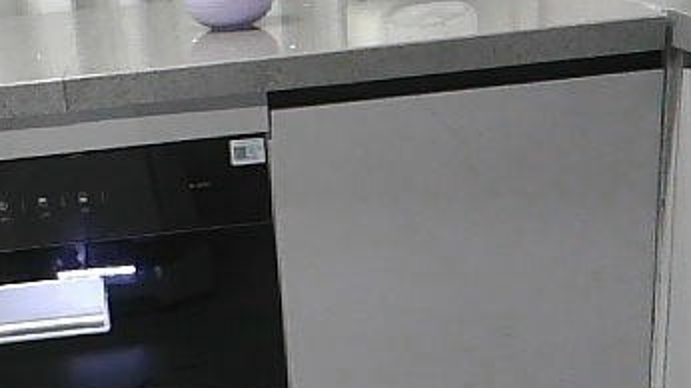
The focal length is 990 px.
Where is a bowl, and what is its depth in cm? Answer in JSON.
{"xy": [232, 1], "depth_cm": 129.0}
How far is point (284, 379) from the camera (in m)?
1.24
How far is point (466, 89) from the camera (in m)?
1.15
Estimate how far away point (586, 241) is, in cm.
122.8
